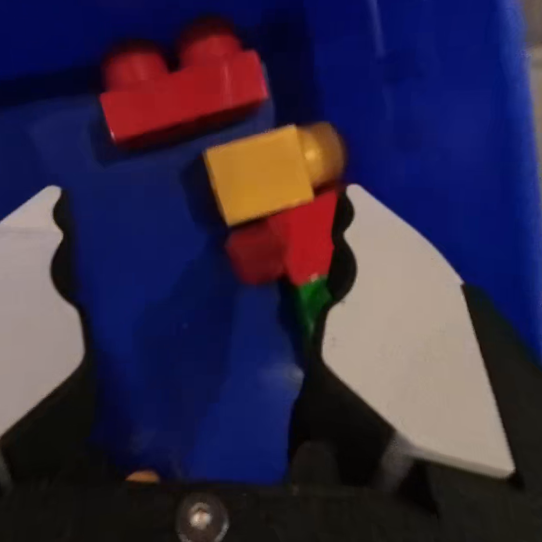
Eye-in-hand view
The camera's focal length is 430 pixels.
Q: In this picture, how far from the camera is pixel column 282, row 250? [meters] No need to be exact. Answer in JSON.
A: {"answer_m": 0.18}
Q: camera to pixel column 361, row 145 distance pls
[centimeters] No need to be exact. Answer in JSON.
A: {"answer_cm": 18}
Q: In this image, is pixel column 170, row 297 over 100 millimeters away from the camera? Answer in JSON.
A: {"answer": true}
